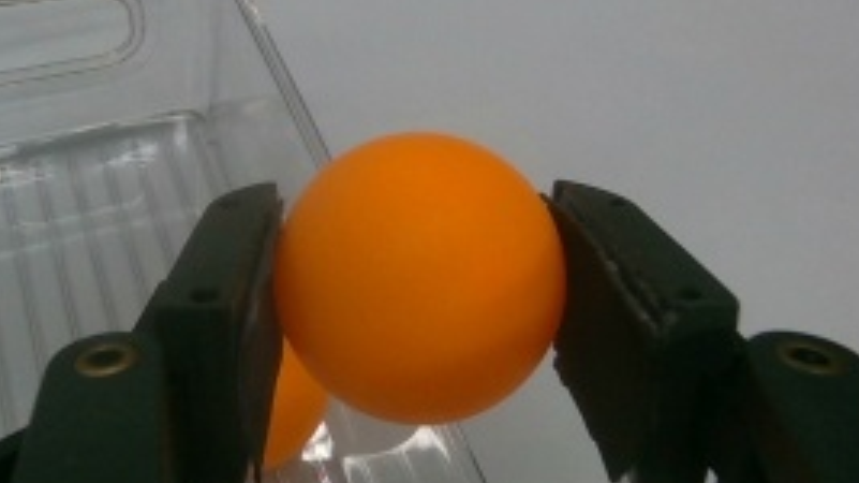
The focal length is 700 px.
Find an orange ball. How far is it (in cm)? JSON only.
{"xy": [419, 262], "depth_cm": 7.1}
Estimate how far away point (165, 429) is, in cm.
6.1
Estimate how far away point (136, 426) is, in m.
0.061
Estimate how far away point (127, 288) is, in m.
0.202
